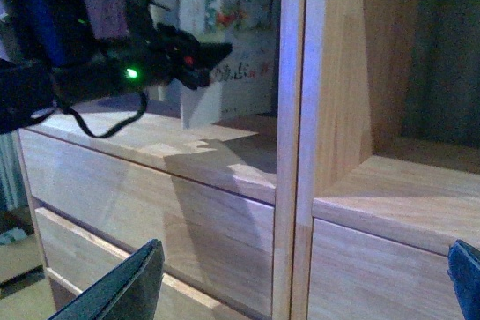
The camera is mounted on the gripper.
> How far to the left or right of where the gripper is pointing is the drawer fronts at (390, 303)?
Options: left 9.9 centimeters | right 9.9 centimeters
right 9.9 centimeters
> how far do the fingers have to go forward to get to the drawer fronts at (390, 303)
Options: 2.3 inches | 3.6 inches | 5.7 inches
5.7 inches
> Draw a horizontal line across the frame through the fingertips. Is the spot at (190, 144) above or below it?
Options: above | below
above
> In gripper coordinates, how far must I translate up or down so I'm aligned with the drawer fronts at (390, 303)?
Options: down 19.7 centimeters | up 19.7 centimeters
down 19.7 centimeters
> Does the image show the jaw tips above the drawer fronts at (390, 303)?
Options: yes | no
yes
